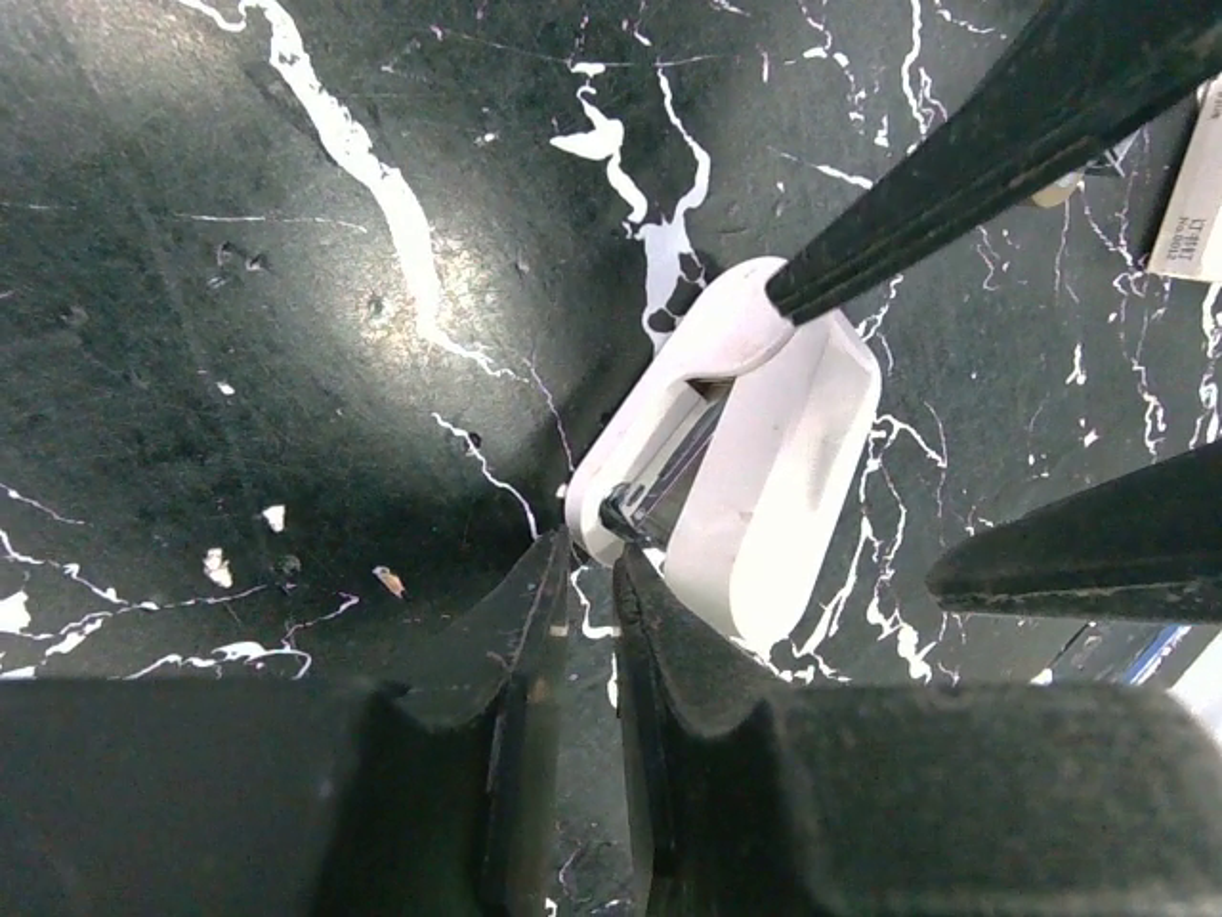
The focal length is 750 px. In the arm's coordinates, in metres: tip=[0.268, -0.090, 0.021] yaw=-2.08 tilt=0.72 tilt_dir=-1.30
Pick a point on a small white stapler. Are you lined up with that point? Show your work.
Small white stapler: at (722, 467)
Where the gripper would land if lowered straight down: (587, 558)
Offset right in the picture ≈ 0.011 m
Offset up in the picture ≈ 0.027 m
Picture right, in the arm's axes = (cos(yaw), sin(yaw)) = (cos(-2.08), sin(-2.08)) = (-0.487, -0.873)
Picture up, in the arm's axes = (-sin(yaw), cos(yaw)) = (0.873, -0.487)
Move = offset right × picture right + offset up × picture up = 0.011 × (-0.487, -0.873) + 0.027 × (0.873, -0.487) = (0.018, -0.023) m
Target = tip + move = (0.268, -0.090) + (0.018, -0.023) = (0.286, -0.113) m
Length of the move = √(0.018² + (-0.023)²) = 0.029 m
Lined up (within 0.02 m)? 0.029 ≥ 0.02, so no
